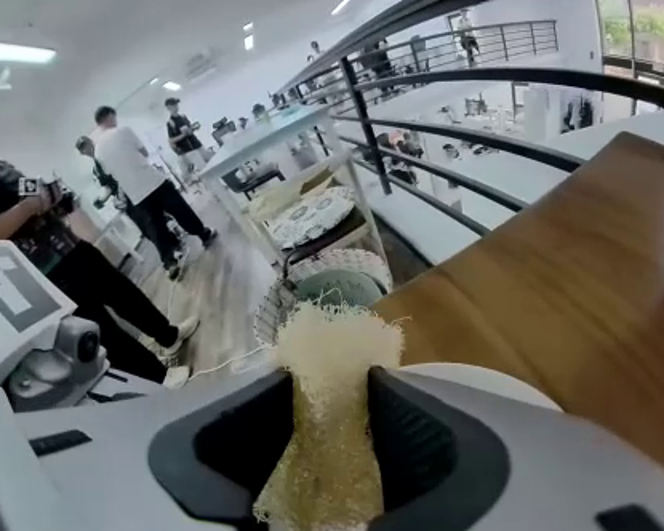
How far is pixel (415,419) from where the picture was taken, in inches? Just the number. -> 3.0
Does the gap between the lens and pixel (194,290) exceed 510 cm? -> nope
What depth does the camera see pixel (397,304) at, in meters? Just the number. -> 0.175
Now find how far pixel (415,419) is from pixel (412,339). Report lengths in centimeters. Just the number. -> 8.1
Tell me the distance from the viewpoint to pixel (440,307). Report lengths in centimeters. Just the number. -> 15.9
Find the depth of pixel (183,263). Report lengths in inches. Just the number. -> 105.0
